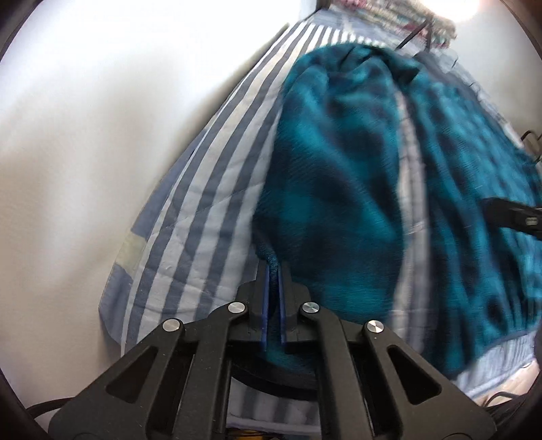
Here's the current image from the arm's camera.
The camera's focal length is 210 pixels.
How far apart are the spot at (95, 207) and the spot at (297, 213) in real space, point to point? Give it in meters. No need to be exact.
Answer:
0.14 meters or so.
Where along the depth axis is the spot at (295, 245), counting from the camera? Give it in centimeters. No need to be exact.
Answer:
Somewhere near 13 centimeters.
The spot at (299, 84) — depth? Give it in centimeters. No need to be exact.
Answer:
18 centimeters.
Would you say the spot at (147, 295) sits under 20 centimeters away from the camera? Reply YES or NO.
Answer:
YES.
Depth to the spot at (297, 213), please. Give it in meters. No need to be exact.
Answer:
Roughly 0.13 meters from the viewpoint.
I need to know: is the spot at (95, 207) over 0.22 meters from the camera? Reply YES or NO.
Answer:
NO.
